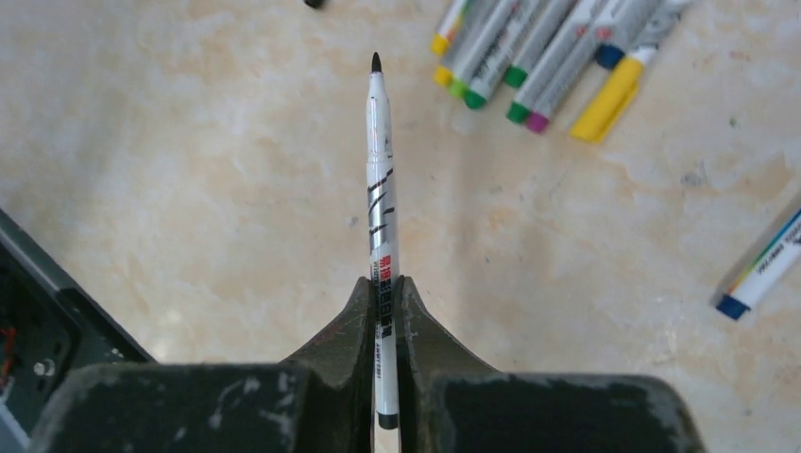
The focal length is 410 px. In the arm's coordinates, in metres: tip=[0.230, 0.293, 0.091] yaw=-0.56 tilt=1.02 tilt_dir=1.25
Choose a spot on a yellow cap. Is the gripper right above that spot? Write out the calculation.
Yellow cap: at (599, 117)
Going straight down, the gripper lands at: (443, 281)
Offset right in the picture ≈ 0.078 m
Offset up in the picture ≈ 0.075 m
Picture right, in the arm's axes = (cos(yaw), sin(yaw)) = (cos(-0.56), sin(-0.56)) = (0.847, -0.531)
Picture up, in the arm's axes = (-sin(yaw), cos(yaw)) = (0.531, 0.847)
Move = offset right × picture right + offset up × picture up = 0.078 × (0.847, -0.531) + 0.075 × (0.531, 0.847) = (0.106, 0.022) m
Goal = tip + move = (0.230, 0.293) + (0.106, 0.022) = (0.336, 0.315) m
Length of the move = √(0.106² + 0.022²) = 0.108 m
Lined up (within 0.02 m)? 0.108 ≥ 0.02, so no
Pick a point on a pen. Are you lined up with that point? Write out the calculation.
Pen: at (382, 214)
Going straight down, the gripper lands at: (443, 281)
Offset right in the picture ≈ 0.007 m, ignoring height (the point only appears left of the landing spot because of the viewpoint)
Offset up in the picture ≈ 0.022 m
Picture right, in the arm's axes = (cos(yaw), sin(yaw)) = (cos(-0.56), sin(-0.56)) = (0.847, -0.531)
Picture up, in the arm's axes = (-sin(yaw), cos(yaw)) = (0.531, 0.847)
Move = offset right × picture right + offset up × picture up = 0.007 × (0.847, -0.531) + 0.022 × (0.531, 0.847) = (0.018, 0.015) m
Goal = tip + move = (0.230, 0.293) + (0.018, 0.015) = (0.248, 0.308) m
Length of the move = √(0.018² + 0.015²) = 0.023 m
Lined up (within 0.02 m)? 0.023 ≥ 0.02, so no
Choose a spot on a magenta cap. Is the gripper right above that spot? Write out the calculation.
Magenta cap: at (537, 123)
Going straight down, the gripper lands at: (443, 281)
Offset right in the picture ≈ 0.052 m
Offset up in the picture ≈ 0.076 m
Picture right, in the arm's axes = (cos(yaw), sin(yaw)) = (cos(-0.56), sin(-0.56)) = (0.847, -0.531)
Picture up, in the arm's axes = (-sin(yaw), cos(yaw)) = (0.531, 0.847)
Move = offset right × picture right + offset up × picture up = 0.052 × (0.847, -0.531) + 0.076 × (0.531, 0.847) = (0.084, 0.037) m
Goal = tip + move = (0.230, 0.293) + (0.084, 0.037) = (0.314, 0.330) m
Length of the move = √(0.084² + 0.037²) = 0.092 m
Lined up (within 0.02 m)? 0.092 ≥ 0.02, so no
